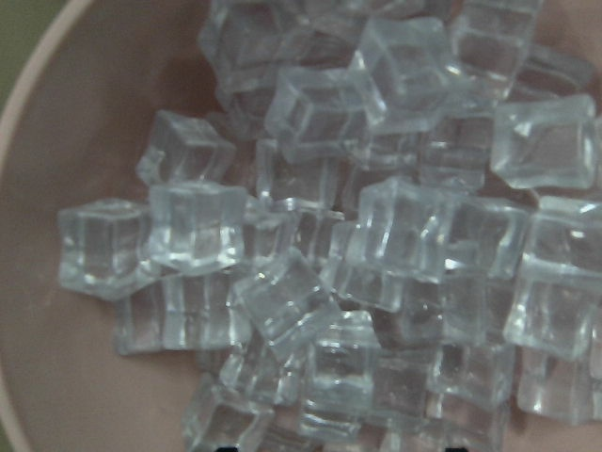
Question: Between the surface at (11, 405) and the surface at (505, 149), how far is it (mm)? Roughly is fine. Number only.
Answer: 155

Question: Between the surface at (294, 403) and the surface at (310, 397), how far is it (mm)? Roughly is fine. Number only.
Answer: 6

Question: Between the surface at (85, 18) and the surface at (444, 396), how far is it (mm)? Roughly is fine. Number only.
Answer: 152

